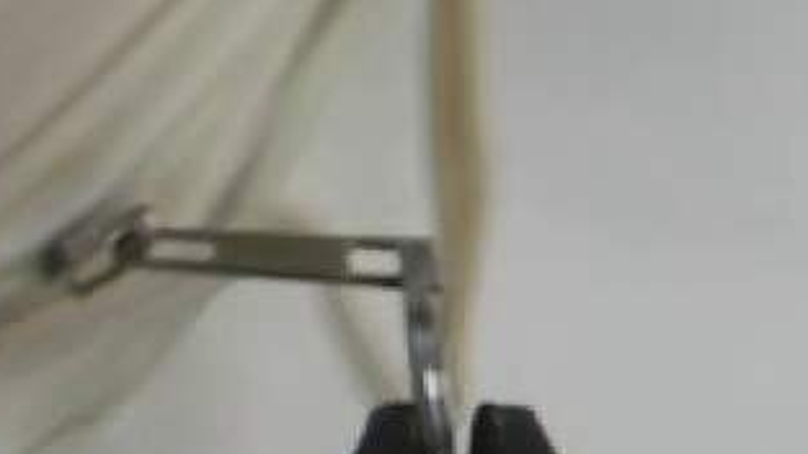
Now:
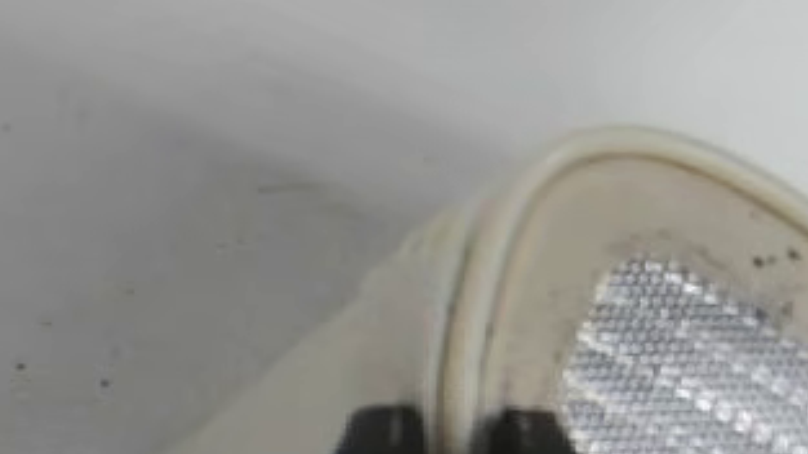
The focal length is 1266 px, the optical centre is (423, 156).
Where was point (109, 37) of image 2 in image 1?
out of view
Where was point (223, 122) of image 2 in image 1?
out of view
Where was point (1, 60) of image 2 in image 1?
out of view
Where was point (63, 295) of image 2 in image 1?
out of view
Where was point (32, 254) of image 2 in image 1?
out of view
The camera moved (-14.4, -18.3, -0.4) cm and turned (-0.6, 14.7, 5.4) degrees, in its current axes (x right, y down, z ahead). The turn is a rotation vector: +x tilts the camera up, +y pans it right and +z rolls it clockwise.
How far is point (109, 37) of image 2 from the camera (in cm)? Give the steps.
Match in image 1: out of view, so can't triangulate
Depth ≈ 29.6 cm
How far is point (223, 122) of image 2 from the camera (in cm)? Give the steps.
Match in image 1: out of view, so can't triangulate
Depth ≈ 29.9 cm
